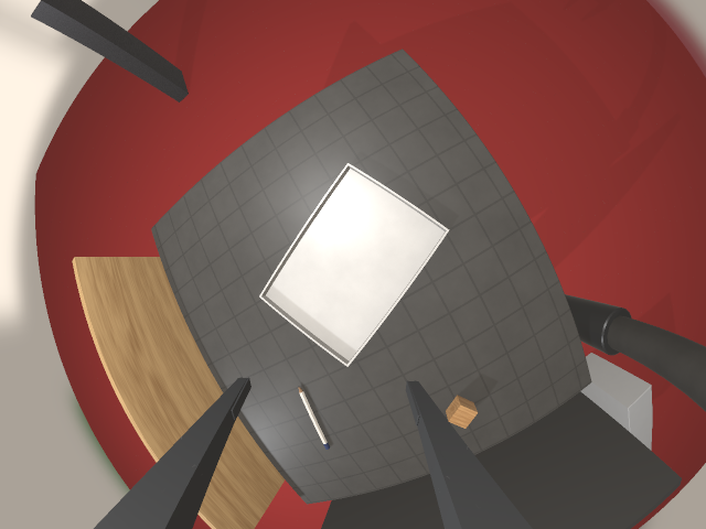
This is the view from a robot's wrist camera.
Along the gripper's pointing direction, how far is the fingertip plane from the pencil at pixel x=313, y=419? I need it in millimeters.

roughly 257 millimeters

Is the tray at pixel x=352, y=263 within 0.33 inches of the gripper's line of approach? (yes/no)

no

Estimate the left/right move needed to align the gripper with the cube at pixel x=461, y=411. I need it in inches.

right: 7.4 inches

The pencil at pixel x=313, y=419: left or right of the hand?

left

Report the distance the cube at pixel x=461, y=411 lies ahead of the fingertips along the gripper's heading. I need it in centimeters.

roughly 19.2 centimeters

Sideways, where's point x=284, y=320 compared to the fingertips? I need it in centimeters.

left: 9.8 centimeters

